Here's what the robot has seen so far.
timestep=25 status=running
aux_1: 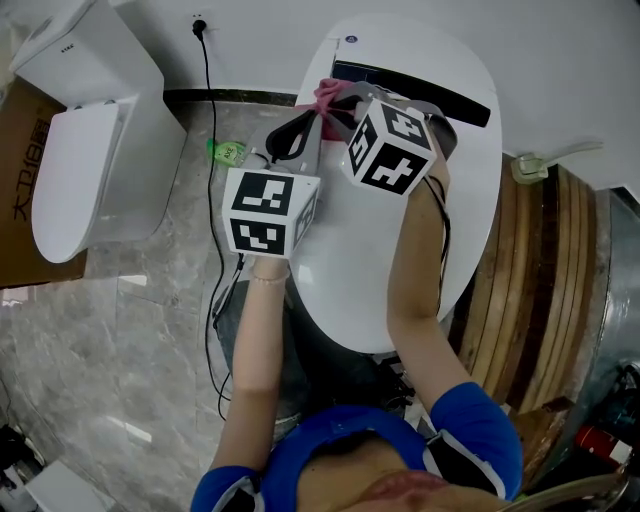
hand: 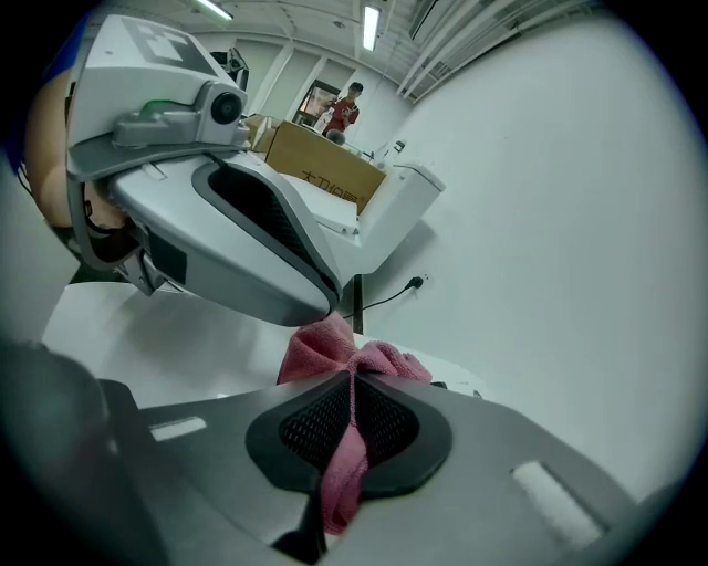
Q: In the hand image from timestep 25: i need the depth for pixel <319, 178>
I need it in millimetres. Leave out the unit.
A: 816
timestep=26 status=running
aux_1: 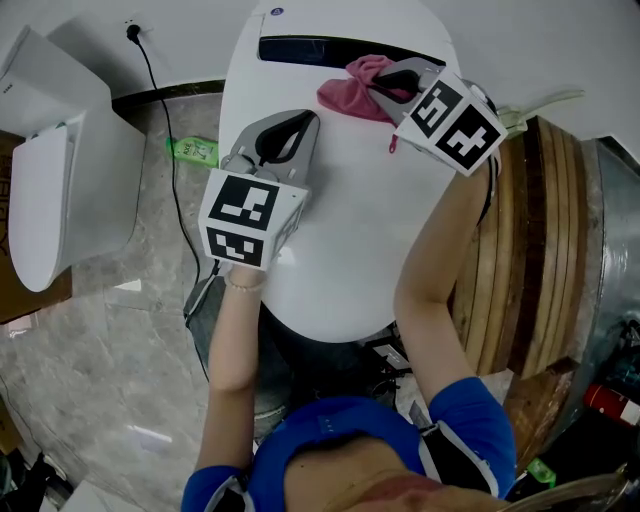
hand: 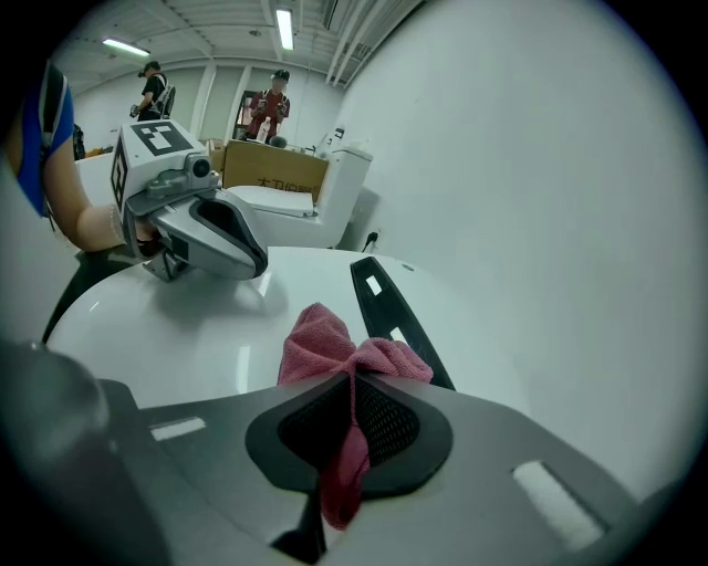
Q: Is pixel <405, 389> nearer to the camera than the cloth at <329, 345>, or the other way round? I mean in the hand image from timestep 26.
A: pixel <405, 389>
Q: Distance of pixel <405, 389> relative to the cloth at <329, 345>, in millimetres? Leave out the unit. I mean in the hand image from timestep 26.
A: 62
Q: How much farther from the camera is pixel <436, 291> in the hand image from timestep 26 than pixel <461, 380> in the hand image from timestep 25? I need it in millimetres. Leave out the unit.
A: 90
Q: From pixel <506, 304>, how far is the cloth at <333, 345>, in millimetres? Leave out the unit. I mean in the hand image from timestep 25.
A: 360
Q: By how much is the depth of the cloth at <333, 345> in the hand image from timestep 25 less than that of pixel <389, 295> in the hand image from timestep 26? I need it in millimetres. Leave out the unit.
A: 81
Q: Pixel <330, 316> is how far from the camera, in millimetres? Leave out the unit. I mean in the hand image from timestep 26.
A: 131
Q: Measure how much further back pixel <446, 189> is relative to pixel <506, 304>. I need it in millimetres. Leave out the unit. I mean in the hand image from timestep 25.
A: 342
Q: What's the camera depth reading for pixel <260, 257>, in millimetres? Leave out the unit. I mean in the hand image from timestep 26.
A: 128
